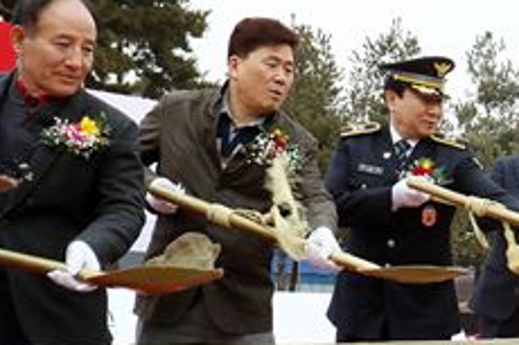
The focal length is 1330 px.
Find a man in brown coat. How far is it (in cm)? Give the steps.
Location: (233, 179)
Edge pixels: (208, 343), (258, 19)
Size in pixels = sqrt((258 - 208)^2 + (343 - 19)^2) = 328 px
Physical size ≈ 86.0 cm
Depth = focal length * physical size / size in pixels = 1330 * 86.0 / 328 = 348.7 cm
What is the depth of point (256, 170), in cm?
347.2
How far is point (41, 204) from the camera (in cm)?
301.6
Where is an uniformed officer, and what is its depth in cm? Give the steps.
Location: (402, 208)
Edge pixels: (389, 339), (418, 57)
Size in pixels = sqrt((418 - 389)^2 + (339 - 57)^2) = 283 px
Physical size ≈ 85.5 cm
Depth = focal length * physical size / size in pixels = 1330 * 85.5 / 283 = 401.8 cm
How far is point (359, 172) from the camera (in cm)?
405.1
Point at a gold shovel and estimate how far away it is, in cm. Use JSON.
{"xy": [50, 264], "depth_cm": 276.9}
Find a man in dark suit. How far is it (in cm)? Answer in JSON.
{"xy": [48, 190], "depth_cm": 300.3}
